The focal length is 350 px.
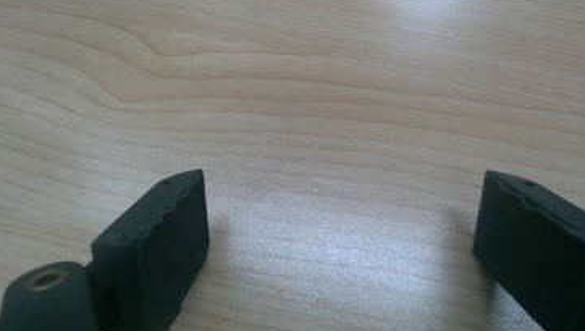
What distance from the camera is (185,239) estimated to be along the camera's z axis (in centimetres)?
7.9

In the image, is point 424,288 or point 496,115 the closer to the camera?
point 424,288

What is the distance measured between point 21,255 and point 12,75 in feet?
0.254

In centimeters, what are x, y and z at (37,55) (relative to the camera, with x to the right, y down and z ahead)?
(-10.3, -4.5, 14.8)

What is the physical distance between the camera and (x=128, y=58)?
0.476 ft

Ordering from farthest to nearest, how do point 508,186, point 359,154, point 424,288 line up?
point 359,154 > point 424,288 > point 508,186

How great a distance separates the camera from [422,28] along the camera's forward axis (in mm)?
148

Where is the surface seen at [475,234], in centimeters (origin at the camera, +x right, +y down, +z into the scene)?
(5.3, 2.0, 9.8)

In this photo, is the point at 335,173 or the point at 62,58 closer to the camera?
the point at 335,173

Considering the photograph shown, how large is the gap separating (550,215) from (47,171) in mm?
144

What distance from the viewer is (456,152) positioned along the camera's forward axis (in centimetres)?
11.9

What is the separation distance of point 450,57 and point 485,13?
0.033 metres

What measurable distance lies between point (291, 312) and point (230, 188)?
4.3cm

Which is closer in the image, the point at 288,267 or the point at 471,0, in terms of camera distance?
the point at 288,267

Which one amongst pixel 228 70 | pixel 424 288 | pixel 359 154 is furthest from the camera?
pixel 228 70

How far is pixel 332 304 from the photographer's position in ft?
0.320

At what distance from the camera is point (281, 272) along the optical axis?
102 mm

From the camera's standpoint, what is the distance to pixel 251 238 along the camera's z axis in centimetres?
10.8

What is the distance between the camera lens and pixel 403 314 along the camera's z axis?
0.095 metres

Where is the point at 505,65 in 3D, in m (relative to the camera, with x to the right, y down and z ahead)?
(0.085, -0.040, 0.137)

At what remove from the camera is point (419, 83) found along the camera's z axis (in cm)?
13.4

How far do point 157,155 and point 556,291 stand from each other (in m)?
0.116

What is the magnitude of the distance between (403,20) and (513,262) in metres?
0.114
